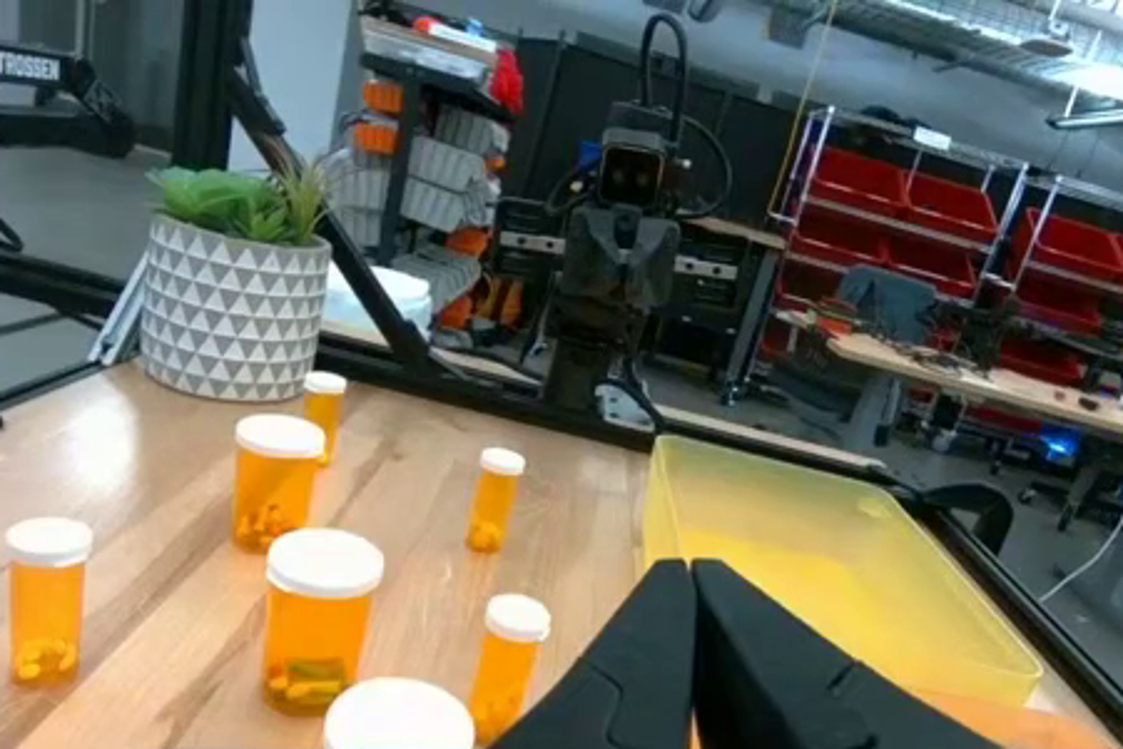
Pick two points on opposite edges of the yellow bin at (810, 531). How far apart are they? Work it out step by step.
True size ≈ 25.6 cm
Edges: (653, 470), (1035, 657)
Size in pixels = √((1035 − 653)² + (657 − 470)²) = 425 px
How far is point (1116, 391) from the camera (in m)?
3.65
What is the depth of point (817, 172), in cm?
408.2
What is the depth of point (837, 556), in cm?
62.7
